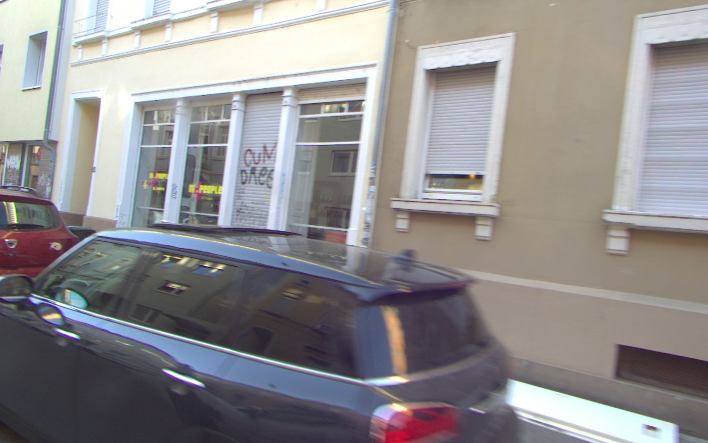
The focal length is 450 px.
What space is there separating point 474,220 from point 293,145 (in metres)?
3.49

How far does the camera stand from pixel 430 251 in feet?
18.8

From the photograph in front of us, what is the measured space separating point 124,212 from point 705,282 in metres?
10.3

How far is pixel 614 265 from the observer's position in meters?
4.48

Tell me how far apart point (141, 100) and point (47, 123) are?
140 inches

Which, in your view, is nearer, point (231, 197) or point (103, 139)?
point (231, 197)

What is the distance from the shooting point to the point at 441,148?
600cm

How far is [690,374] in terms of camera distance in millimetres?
4019

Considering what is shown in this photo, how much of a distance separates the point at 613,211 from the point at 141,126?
9.53m

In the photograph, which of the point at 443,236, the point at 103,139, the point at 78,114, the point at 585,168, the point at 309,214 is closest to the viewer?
the point at 585,168

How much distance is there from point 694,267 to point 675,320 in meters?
0.52

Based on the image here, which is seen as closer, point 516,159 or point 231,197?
point 516,159

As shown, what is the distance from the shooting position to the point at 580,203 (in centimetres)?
474

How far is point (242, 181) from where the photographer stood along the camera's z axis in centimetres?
820

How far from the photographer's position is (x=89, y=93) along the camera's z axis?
37.1 feet

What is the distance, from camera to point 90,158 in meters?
12.2

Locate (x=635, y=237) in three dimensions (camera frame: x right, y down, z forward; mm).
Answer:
(2833, 150, 4376)

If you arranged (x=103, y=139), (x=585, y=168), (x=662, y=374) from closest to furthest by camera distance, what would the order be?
(x=662, y=374) < (x=585, y=168) < (x=103, y=139)

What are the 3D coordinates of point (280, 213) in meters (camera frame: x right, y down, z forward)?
(-1.19, -0.12, 7.51)

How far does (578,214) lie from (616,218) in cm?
38

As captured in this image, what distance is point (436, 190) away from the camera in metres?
6.17

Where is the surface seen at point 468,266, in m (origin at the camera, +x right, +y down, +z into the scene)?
(1.39, 0.52, 5.42)

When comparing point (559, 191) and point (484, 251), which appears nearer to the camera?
point (559, 191)
